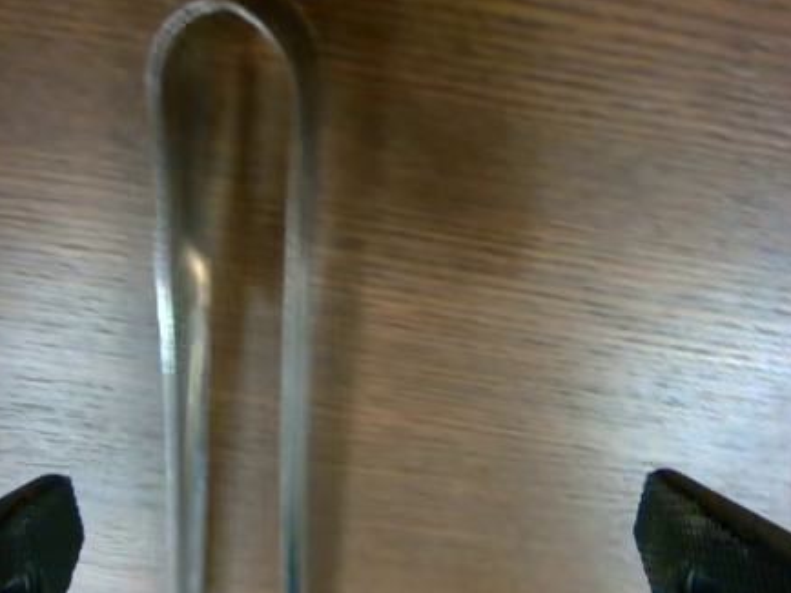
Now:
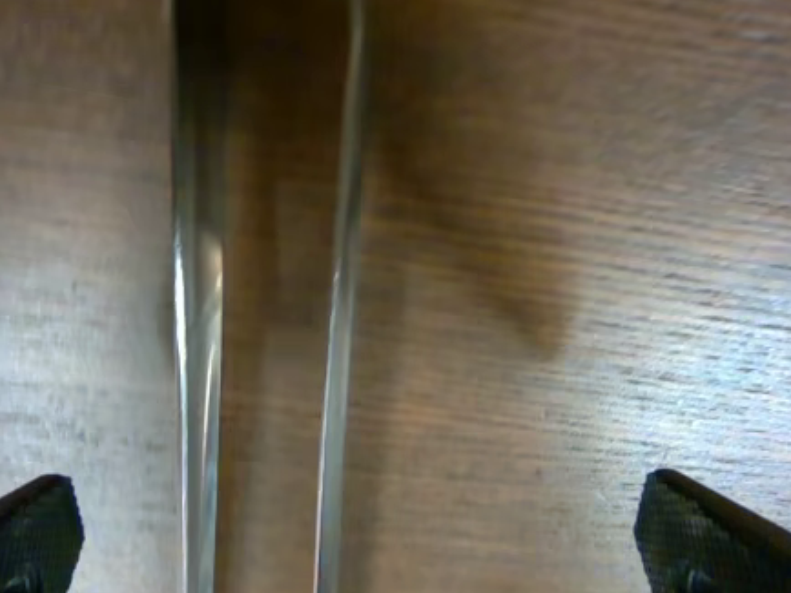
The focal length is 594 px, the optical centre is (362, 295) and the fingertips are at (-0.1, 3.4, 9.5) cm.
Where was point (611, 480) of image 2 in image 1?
[550, 479]
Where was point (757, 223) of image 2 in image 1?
[660, 260]
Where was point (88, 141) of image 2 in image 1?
[96, 183]
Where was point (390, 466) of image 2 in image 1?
[354, 459]
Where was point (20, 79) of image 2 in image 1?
[41, 133]
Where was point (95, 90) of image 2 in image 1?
[102, 143]
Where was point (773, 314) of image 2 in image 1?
[681, 337]
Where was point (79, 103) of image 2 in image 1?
[88, 153]
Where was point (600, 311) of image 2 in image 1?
[529, 330]
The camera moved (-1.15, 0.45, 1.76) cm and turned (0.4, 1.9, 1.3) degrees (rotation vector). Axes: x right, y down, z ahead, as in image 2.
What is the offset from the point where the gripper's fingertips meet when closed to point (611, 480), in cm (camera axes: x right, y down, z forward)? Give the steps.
Match in image 1: (550, 479)
Lens distortion: small
Without the rotation = (550, 479) rotated by (-0.4, -1.9, -1.3) degrees = (533, 478)
Disparity in x = 533 - 611 = -78 px
Pixels from centre = 533 - 362 = 171 px
Depth = (focal length * move right - pixels from centre * move ahead) / disparity = (594 * (-1.15) - 171 * 1.76) / (-78) = (-683.1 - 300.96) / (-78) = -984.06 / (-78) = 12.6 cm
Right of the camera = (x - centre x) * depth / focal length = (611 - 362) * 12.6 / 594 = 5.3 cm
Down from the camera = (y - centre y) * depth / focal length = (480 - 295) * 12.6 / 594 = 3.9 cm
Offset = (right, down, depth) - fingertips = (5.3, 3.9, 12.6) - (-0.1, 3.4, 9.5) = (5.4, 0.5, 3.1) cm
Between the fingers? no
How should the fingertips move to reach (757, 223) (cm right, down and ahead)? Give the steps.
Match in image 1: (660, 260)
Lens distortion: small
Without the rotation = (660, 260) rotated by (-0.4, -1.9, -1.3) degrees = (635, 258)
Disparity in x = 635 - 757 = -122 px
Pixels from centre = 635 - 362 = 273 px
Depth = (focal length * move right - pixels from centre * move ahead) / disparity = (594 * (-1.15) - 273 * 1.76) / (-122) = (-683.1 - 480.48) / (-122) = -1163.58 / (-122) = 9.5 cm
Right of the camera = (x - centre x) * depth / focal length = (757 - 362) * 9.5 / 594 = 6.3 cm
Down from the camera = (y - centre y) * depth / focal length = (223 - 295) * 9.5 / 594 = -1.2 cm
Offset = (right, down, depth) - fingertips = (6.3, -1.2, 9.5) - (-0.1, 3.4, 9.5) = (6.4, -4.6, 0.0) cm
Between the fingers? no
